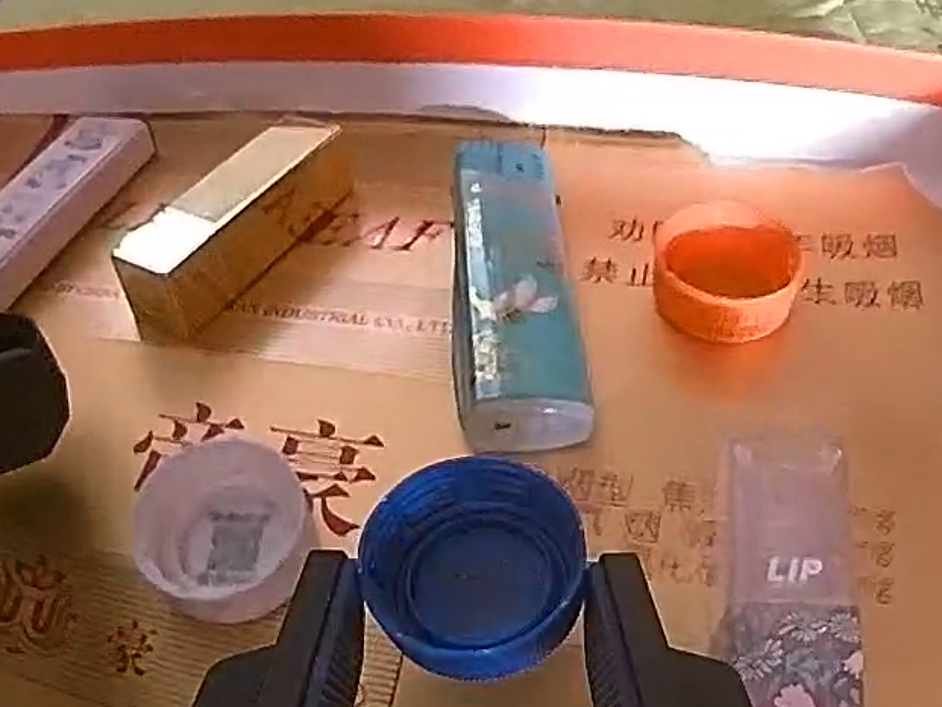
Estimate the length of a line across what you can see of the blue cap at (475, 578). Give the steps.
True span ≈ 3.0 cm
Endpoints: (457, 459), (491, 681)
Apparent span = √((491 - 457)² + (681 - 459)²) = 225 px
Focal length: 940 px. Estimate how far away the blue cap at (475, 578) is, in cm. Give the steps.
Distance from the camera = focal length · true span / apparent span = 940 · 3.0 / 225 = 12.5 cm
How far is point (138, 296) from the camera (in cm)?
18.8
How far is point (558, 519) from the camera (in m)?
0.122
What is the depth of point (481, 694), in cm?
13.8
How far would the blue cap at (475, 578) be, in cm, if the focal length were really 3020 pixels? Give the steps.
Distance from the camera = focal length · true span / apparent span = 3020 · 3.0 / 225 = 40.3 cm
